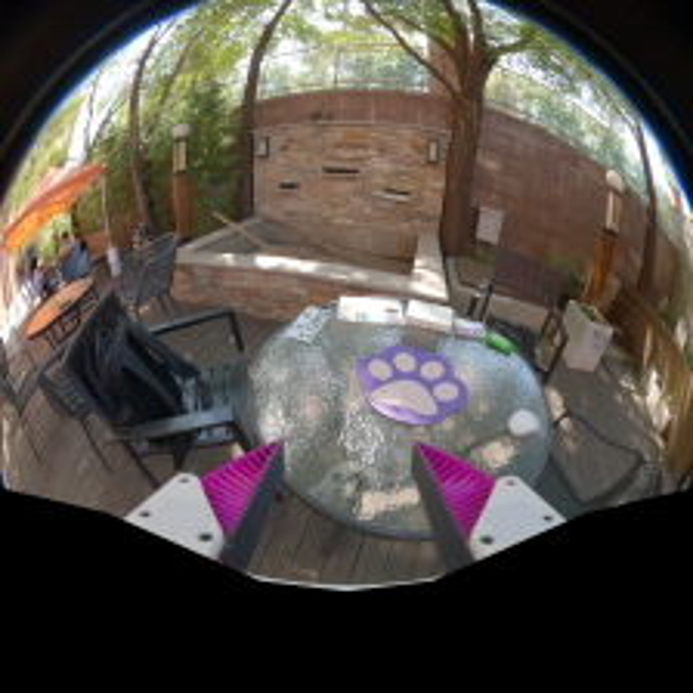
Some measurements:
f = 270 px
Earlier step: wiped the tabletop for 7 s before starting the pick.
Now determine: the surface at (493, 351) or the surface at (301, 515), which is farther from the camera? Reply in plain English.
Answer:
The surface at (301, 515), it's more distant.
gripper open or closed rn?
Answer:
It's open.
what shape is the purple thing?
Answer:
a paw print
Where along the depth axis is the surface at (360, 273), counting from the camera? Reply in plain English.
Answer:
That's 1.83 m.
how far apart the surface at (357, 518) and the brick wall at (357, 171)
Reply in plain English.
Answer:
The distance is about 3.47 m.
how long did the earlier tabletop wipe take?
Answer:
The wipe took 7 s.
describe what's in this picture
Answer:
A gripper with magenta ribbed pads faces a patio table holding a purple item and a few small objects, with chairs, trees and a stone wall feature around it.
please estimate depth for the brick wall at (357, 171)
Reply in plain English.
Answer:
About 2.85 m from the camera.
